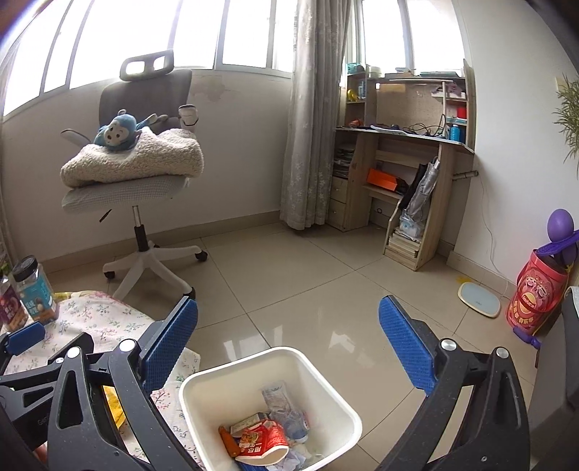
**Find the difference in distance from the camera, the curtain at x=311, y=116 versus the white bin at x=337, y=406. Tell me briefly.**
Around 88.1 centimetres deeper.

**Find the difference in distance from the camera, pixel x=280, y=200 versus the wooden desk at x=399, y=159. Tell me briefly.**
Around 31.4 centimetres deeper.

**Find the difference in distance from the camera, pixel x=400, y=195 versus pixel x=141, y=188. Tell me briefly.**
Around 73.5 centimetres deeper.

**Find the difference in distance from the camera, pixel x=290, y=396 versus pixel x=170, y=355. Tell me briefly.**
Around 28.5 centimetres deeper.

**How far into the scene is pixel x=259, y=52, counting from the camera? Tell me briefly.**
111.2 centimetres from the camera.

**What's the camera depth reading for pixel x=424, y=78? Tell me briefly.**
93.5 centimetres from the camera.

